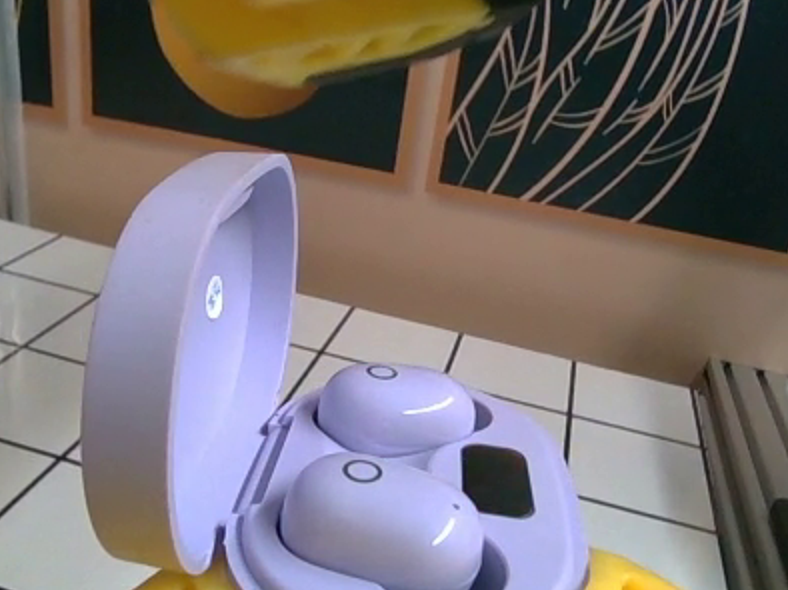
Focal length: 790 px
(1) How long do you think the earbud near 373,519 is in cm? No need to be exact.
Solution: 2 cm
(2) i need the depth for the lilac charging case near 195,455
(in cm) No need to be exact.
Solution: 9 cm
